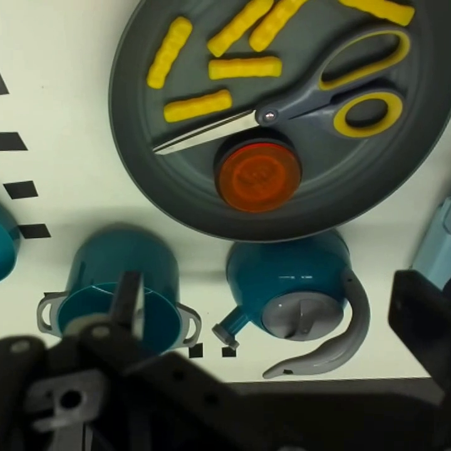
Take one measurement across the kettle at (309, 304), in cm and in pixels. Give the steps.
True span ≈ 12.5 cm
Edge pixels: (227, 315), (366, 297)
Apparent span = √((366 − 227)² + (315 − 297)²) = 140 px
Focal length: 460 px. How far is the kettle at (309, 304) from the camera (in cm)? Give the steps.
Depth = focal length × true span ÷ apparent span = 460 × 12.5 ÷ 140 = 41.1 cm
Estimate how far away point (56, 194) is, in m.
0.426
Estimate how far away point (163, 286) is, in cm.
40.6
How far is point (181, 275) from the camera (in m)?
0.493
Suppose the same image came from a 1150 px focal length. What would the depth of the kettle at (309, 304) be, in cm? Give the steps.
Depth = focal length × true span ÷ apparent span = 1150 × 12.5 ÷ 140 = 102.7 cm
